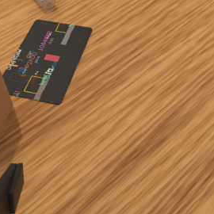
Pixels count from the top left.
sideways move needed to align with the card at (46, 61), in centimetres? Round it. 6 cm to the left.
